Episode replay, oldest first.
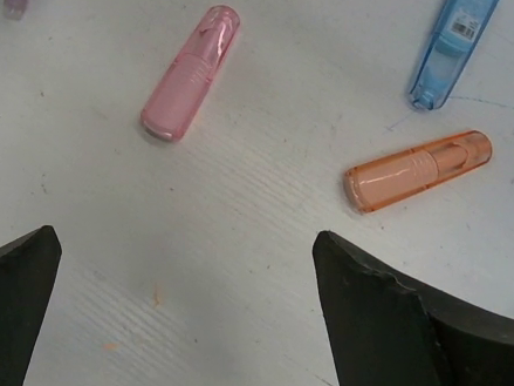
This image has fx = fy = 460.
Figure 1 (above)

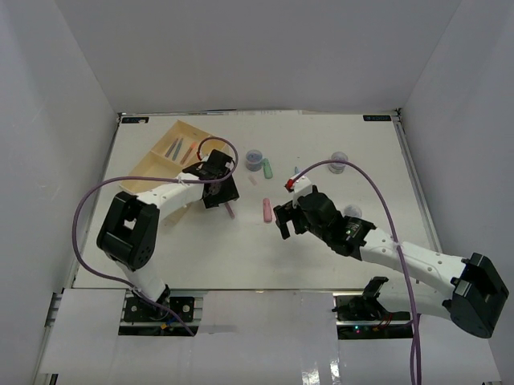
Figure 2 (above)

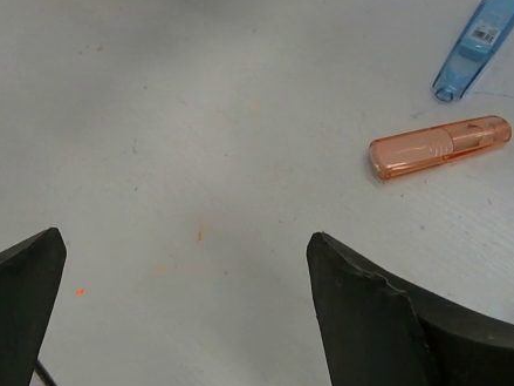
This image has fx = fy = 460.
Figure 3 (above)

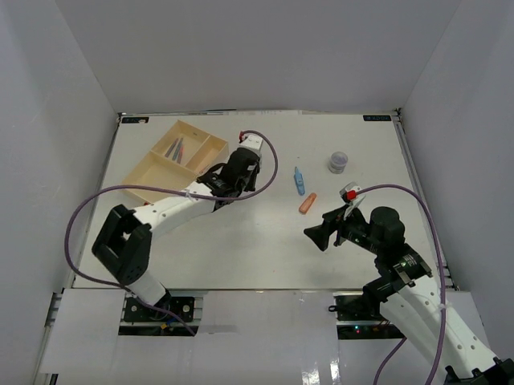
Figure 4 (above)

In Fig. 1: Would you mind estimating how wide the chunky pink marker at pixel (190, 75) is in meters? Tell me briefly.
It's about 0.025 m across.
